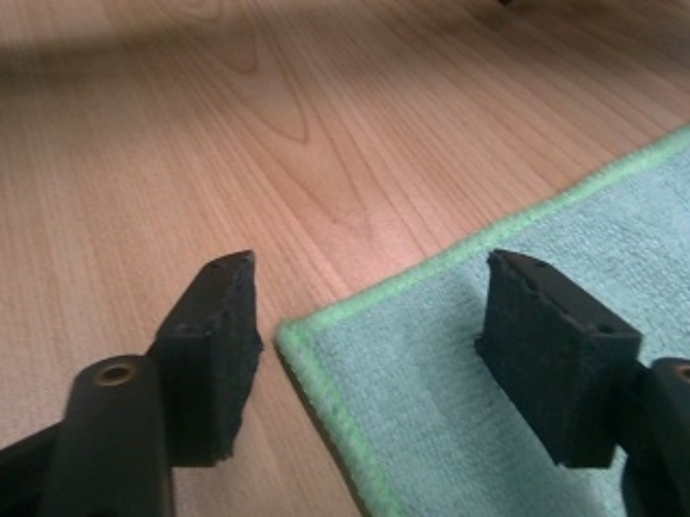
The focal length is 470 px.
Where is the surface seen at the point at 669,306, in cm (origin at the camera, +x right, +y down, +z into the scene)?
(7.8, 1.2, 11.4)

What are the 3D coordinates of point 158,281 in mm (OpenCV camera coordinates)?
(-48, 6, 119)

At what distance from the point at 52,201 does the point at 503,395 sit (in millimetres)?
132

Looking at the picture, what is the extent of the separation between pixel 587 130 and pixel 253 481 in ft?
0.449

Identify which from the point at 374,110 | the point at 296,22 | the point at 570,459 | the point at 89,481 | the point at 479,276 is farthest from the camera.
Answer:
the point at 296,22

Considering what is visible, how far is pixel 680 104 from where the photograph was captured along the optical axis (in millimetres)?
152

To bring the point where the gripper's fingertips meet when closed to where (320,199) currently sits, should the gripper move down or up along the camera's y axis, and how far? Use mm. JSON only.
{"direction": "up", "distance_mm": 23}

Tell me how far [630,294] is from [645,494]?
6.5 cm

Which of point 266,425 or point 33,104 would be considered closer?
point 266,425

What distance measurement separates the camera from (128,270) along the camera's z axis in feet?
0.396

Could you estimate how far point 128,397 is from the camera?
2.33 inches

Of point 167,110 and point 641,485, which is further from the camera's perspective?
point 167,110

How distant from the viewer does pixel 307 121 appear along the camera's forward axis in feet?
0.491

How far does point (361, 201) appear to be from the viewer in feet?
0.433

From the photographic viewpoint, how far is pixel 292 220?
5.06 inches

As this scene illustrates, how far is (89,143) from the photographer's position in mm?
146

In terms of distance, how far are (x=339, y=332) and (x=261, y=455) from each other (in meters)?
0.032

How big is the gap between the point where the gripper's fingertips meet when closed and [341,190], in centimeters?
3.4

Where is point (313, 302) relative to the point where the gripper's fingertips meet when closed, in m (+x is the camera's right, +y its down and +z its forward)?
(-0.013, 0.004, 0.003)

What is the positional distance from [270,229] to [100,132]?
7.0 centimetres

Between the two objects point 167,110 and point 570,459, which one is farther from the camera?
point 167,110

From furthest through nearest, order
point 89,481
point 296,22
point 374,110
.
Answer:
1. point 296,22
2. point 374,110
3. point 89,481

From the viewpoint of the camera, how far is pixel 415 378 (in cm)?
10.5

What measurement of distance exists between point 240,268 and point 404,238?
2.11 inches

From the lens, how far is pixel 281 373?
10.6 centimetres

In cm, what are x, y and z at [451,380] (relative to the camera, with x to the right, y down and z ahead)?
(2.4, 2.7, 10.5)

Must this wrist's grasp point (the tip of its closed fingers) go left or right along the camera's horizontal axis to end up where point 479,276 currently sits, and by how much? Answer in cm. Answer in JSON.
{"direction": "right", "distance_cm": 2.8}
